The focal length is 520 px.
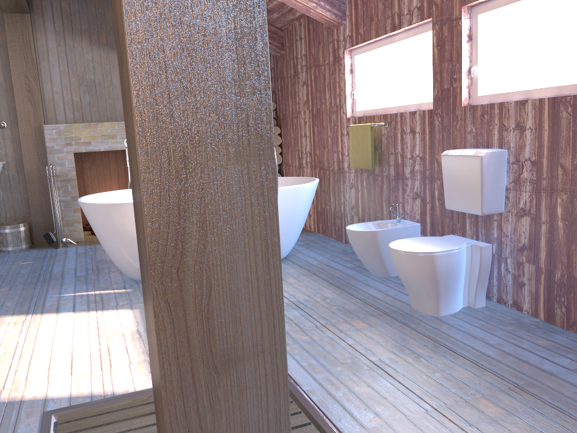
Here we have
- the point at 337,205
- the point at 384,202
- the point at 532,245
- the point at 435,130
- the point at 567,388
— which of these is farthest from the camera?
the point at 337,205

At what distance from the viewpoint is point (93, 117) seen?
5.92 metres

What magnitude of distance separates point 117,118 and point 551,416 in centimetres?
539

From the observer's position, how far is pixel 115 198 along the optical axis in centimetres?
452

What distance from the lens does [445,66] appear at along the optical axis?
3.32m

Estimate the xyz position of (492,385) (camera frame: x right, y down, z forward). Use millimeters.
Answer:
(836, 692, 2133)

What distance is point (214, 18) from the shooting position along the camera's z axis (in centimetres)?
93

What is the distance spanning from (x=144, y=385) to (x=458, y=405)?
1.33 m

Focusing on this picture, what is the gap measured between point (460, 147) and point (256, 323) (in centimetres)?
258

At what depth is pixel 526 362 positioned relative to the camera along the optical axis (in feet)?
7.60

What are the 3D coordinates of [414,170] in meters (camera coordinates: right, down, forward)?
(0.91, -0.33, 3.75)

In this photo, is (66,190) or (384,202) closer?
(384,202)

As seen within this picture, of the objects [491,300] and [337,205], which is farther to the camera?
[337,205]

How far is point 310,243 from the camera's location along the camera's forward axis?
16.5 ft

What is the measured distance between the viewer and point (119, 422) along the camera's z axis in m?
2.01

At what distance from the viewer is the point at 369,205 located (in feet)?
14.5

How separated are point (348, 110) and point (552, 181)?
2.28 metres

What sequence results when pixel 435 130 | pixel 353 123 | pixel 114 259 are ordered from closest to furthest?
pixel 435 130 < pixel 114 259 < pixel 353 123

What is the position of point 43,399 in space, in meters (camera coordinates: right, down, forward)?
(-1.05, 0.78, 2.23)

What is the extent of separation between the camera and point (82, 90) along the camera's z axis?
5842 millimetres

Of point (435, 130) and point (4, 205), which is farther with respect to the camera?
point (4, 205)

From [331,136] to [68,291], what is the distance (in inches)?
106

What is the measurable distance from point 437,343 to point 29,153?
4.87 metres
